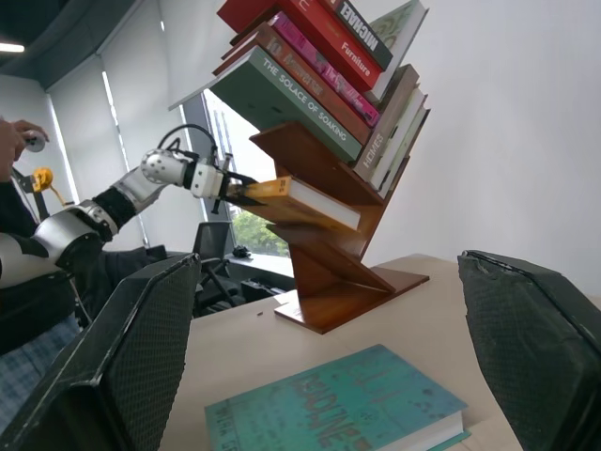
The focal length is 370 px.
| farthest of the book at pixel column 300, row 202 and the spot at column 161, row 295 | The book at pixel column 300, row 202 |
| camera depth of the spot at column 363, row 33 | 0.564 m |
| d_depth(the spot at column 346, row 51, the spot at column 288, row 417) | 0.179 m |
| the spot at column 363, row 250 distance from viewpoint | 0.636 m |
| 3D dist the book at pixel column 300, row 202 to the spot at column 288, row 417 | 0.269 m |
